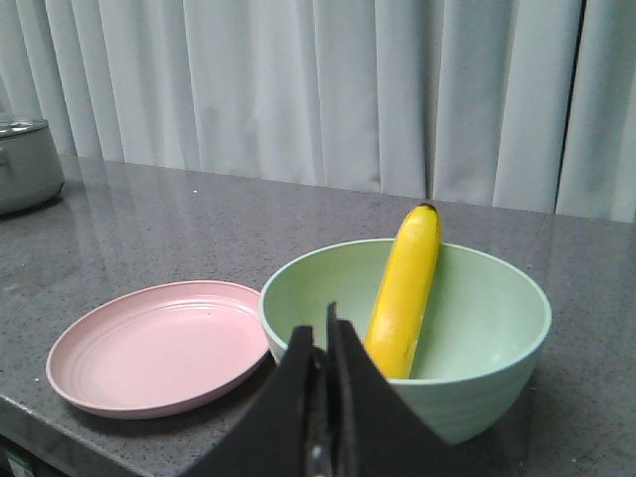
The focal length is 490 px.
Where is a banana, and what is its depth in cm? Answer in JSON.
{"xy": [407, 280], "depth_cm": 39.6}
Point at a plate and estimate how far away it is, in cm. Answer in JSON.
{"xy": [162, 350], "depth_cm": 46.4}
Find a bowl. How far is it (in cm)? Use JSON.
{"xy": [489, 317], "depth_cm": 39.5}
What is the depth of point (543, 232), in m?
0.692
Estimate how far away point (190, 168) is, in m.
1.123
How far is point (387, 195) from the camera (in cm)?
88.1
